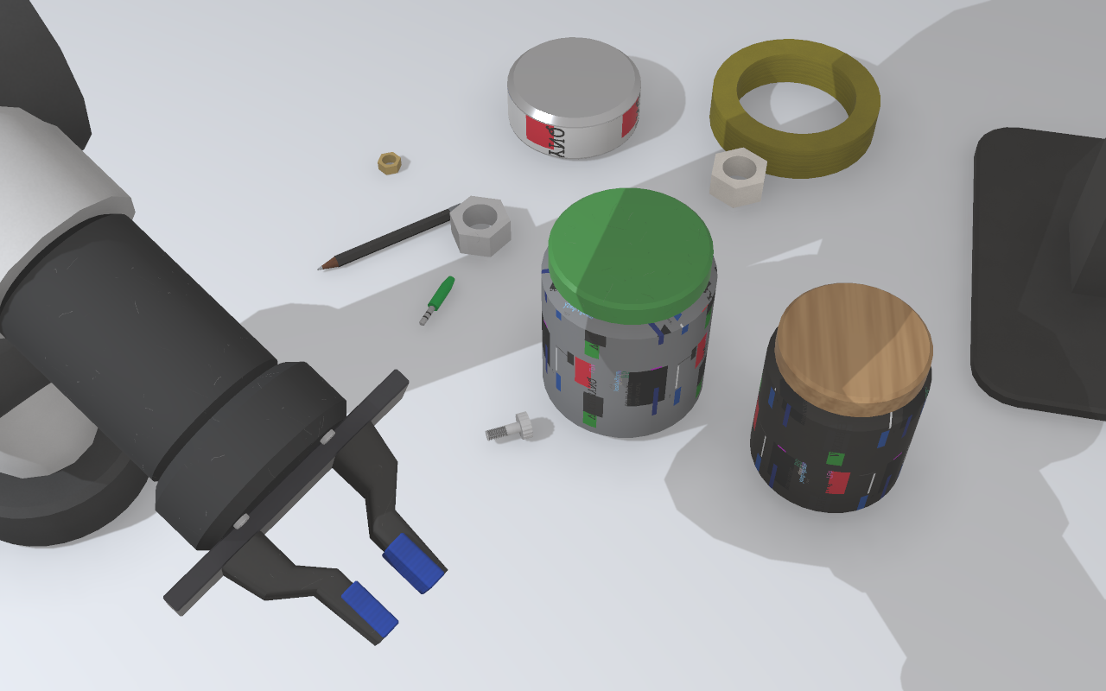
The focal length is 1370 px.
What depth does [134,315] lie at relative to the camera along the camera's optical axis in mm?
382

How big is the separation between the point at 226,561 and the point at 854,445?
356mm

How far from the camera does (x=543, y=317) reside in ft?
2.321

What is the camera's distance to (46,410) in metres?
0.650

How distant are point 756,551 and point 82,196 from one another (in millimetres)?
413

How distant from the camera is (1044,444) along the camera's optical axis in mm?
733

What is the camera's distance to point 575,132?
33.31 inches

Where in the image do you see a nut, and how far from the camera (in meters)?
(738, 167), 0.854 meters

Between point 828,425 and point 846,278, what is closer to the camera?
point 828,425

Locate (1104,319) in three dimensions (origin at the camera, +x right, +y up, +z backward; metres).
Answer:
(0.312, 0.015, -0.774)

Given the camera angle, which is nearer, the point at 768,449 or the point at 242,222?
the point at 768,449

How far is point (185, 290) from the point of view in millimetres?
395

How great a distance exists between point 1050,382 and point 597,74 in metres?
0.332

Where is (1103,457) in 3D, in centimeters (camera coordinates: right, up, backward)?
(29.3, -5.9, -72.8)

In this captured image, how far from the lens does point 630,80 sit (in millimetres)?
863

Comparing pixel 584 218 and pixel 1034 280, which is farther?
pixel 1034 280

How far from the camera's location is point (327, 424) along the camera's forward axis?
15.35 inches

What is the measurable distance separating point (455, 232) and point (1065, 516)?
0.374 meters
